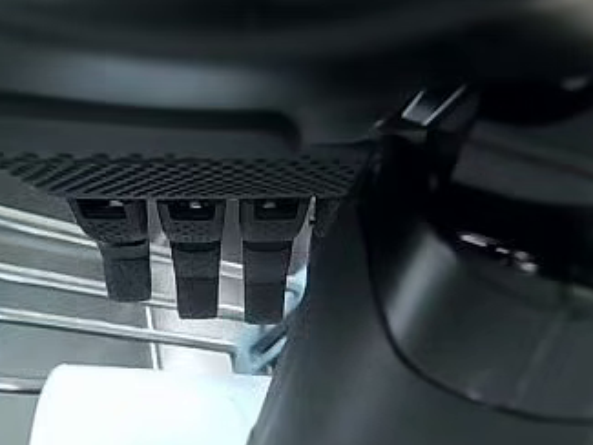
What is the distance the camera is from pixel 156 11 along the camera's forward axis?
0.05 m

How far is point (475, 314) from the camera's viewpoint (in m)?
0.07

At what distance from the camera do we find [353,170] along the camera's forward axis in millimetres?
84

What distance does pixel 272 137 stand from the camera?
0.07m

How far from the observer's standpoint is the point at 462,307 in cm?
6.5

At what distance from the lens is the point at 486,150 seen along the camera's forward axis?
6.4cm

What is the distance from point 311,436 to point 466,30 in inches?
2.24

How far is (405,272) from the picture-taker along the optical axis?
68mm

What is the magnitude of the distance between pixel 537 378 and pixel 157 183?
6.1 centimetres

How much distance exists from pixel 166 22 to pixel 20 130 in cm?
2.3

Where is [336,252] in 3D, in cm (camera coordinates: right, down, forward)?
(0.6, 0.4, 7.9)

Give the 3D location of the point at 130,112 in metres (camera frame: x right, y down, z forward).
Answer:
(-0.018, -0.012, 0.059)

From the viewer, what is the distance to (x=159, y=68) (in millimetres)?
54

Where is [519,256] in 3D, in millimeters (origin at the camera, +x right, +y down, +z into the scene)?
(25, 4, 65)

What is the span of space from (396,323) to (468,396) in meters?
0.01

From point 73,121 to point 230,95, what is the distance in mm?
17

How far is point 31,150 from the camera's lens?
65 millimetres

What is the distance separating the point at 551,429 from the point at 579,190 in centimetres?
2.9
